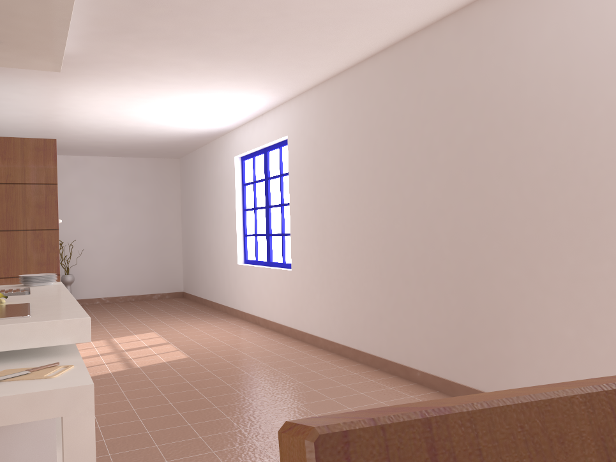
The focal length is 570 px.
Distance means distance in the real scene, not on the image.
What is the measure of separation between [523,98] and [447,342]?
163 centimetres

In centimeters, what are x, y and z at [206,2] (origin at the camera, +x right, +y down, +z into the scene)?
(-60, -136, 336)

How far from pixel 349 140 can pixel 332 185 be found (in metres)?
0.48

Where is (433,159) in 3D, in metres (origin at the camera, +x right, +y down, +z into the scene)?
(0.86, -0.49, 3.86)

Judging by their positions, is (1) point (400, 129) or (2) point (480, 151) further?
(1) point (400, 129)

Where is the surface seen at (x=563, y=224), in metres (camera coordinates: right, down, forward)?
(1.33, -0.03, 2.94)

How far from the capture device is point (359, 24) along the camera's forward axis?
12.5ft

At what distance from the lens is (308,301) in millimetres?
5663

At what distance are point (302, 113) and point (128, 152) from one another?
465 cm

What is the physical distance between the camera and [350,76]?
4819 mm

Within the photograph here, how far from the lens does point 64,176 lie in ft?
30.8

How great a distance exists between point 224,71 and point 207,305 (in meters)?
4.83

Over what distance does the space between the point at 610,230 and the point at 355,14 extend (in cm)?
201

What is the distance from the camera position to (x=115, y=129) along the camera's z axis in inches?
287

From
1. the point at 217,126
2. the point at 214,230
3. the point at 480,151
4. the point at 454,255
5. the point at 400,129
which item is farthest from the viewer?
the point at 214,230

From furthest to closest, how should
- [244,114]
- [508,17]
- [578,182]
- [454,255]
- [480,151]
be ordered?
1. [244,114]
2. [454,255]
3. [480,151]
4. [508,17]
5. [578,182]

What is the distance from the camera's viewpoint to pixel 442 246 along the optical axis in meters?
3.80

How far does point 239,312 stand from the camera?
7481 millimetres

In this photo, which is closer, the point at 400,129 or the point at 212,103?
the point at 400,129

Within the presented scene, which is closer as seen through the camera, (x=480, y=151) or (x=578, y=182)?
(x=578, y=182)

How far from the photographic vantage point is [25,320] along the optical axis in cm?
225

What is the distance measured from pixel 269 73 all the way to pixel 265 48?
0.65 meters

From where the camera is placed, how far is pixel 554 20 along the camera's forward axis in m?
2.95
